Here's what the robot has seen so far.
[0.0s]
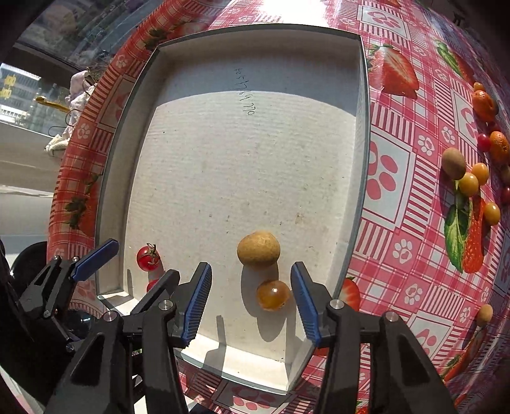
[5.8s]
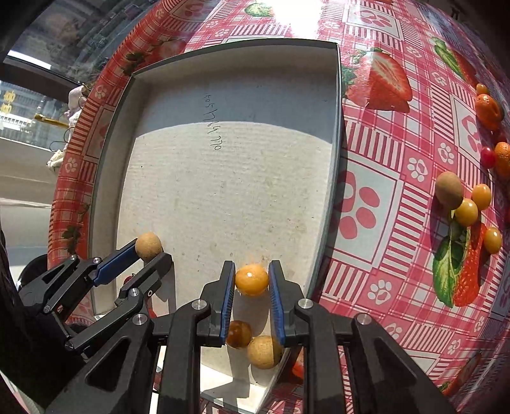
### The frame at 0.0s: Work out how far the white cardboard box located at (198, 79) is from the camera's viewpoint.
6.4in

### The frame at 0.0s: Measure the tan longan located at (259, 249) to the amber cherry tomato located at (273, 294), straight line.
1.3in

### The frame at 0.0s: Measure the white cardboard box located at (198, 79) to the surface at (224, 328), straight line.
9.3in

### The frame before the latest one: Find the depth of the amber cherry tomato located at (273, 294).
4.7in

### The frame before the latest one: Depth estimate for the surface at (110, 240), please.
5.8in

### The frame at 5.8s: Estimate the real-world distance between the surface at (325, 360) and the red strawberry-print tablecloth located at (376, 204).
4.2in

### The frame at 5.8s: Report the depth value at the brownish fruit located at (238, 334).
4.5in

